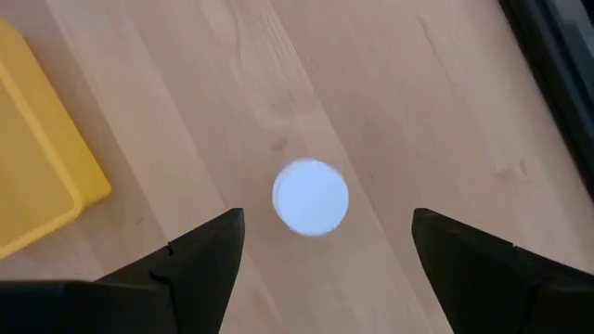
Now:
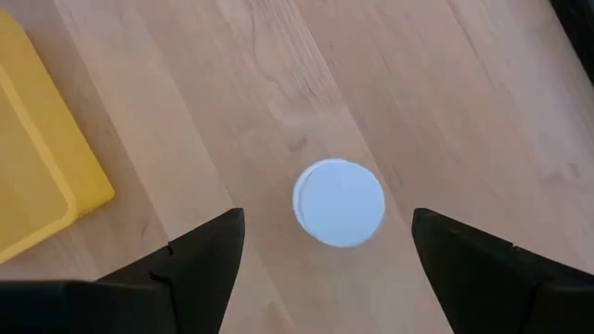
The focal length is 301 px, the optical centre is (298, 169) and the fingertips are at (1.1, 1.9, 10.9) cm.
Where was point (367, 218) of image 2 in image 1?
[333, 210]
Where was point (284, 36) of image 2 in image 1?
[266, 42]
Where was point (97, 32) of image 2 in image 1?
[91, 36]
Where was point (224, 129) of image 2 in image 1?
[212, 130]
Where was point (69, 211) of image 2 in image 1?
[76, 208]
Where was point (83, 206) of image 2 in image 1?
[87, 202]
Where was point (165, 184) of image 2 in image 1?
[159, 181]
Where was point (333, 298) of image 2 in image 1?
[310, 282]
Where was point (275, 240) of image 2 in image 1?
[259, 232]
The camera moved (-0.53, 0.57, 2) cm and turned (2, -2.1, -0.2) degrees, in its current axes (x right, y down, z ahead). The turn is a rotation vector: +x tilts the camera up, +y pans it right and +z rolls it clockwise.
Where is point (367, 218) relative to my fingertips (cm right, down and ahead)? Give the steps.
In image 1: (333, 210)
Lens distortion: small
With the camera's turn undone = (333, 210) rotated by (-2, 2.1, 0.2) degrees = (344, 221)
Disparity in x = 344 - 367 = -23 px
Pixels from centre = 344 - 298 = 46 px
Depth = (focal length * move right - pixels from centre * move ahead) / disparity = (301 * (-0.53) - 46 * 2) / (-23) = (-159.53 - 92) / (-23) = -251.53 / (-23) = 10.9 cm
Right of the camera = (x - centre x) * depth / focal length = (367 - 298) * 10.9 / 301 = 2.5 cm
Down from the camera = (y - centre y) * depth / focal length = (218 - 169) * 10.9 / 301 = 1.8 cm
Offset = (right, down, depth) - fingertips = (2.5, 1.8, 10.9) - (1.1, 1.9, 10.9) = (1.4, -0.1, 0.0) cm
If I closed now, would that point be between the fingertips? yes
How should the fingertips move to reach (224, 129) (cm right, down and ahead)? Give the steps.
In image 1: (212, 130)
Lens distortion: small
With the camera's turn undone = (212, 130) rotated by (-2, 2.1, 0.2) degrees = (224, 141)
Disparity in y = 141 - 129 = 12 px
Pixels from centre = 141 - 169 = -28 px
Depth = (focal length * move down - pixels from centre * move ahead) / disparity = (301 * 0.57 - (-28) * 2) / 12 = (171.57 - (-56)) / 12 = 227.57 / 12 = 19.0 cm
Right of the camera = (x - centre x) * depth / focal length = (224 - 298) * 19.0 / 301 = -4.7 cm
Down from the camera = (y - centre y) * depth / focal length = (129 - 169) * 19.0 / 301 = -2.5 cm
Offset = (right, down, depth) - fingertips = (-4.7, -2.5, 19.0) - (1.1, 1.9, 10.9) = (-5.8, -4.4, 8.1) cm
If I closed now, would that point be between the fingertips? no
